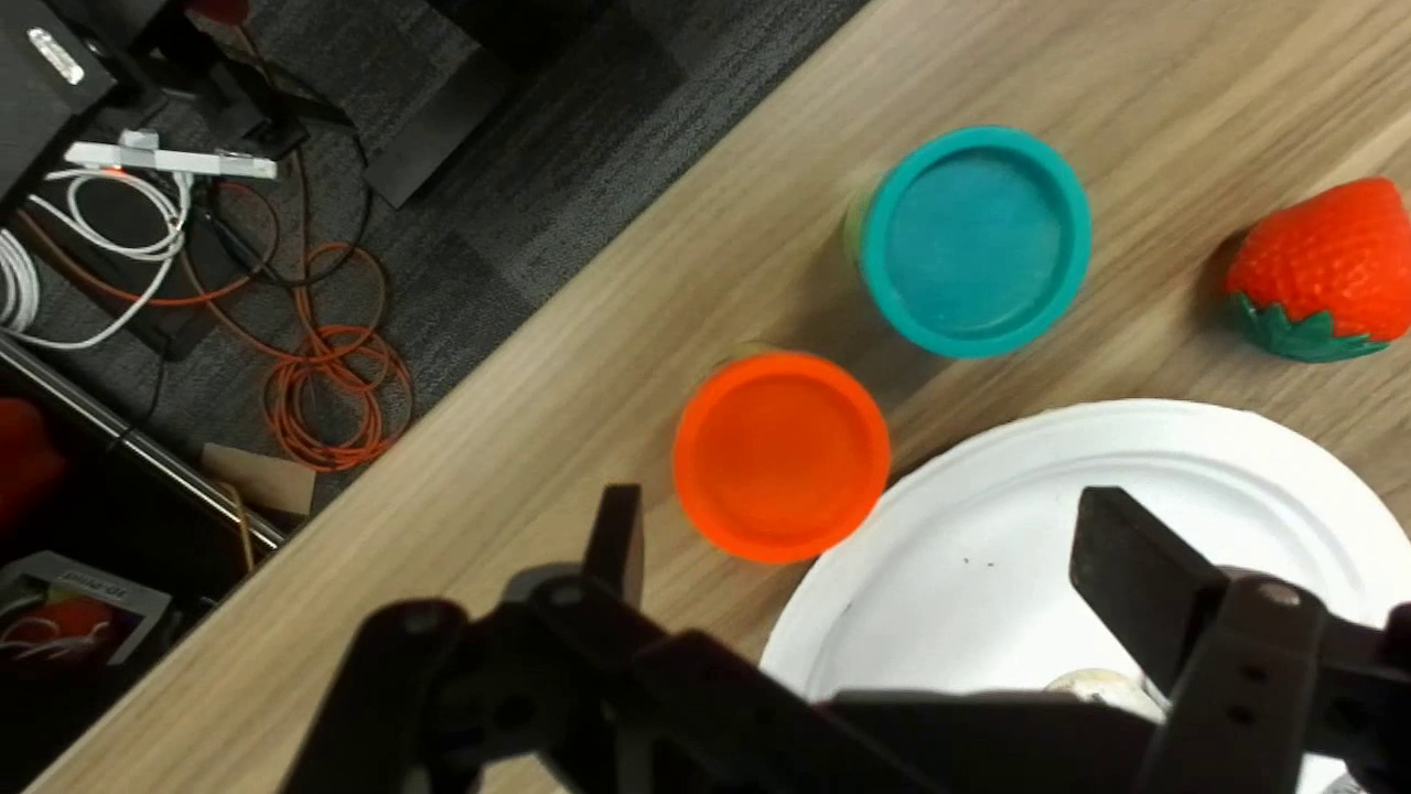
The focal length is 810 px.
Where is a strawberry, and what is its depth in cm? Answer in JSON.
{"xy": [1328, 270], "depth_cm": 20.2}
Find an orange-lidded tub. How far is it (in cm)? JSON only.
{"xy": [779, 455], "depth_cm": 19.3}
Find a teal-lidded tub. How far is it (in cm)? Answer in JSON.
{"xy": [976, 243], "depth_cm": 18.4}
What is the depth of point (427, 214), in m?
1.25
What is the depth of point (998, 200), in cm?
18.1
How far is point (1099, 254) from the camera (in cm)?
23.7
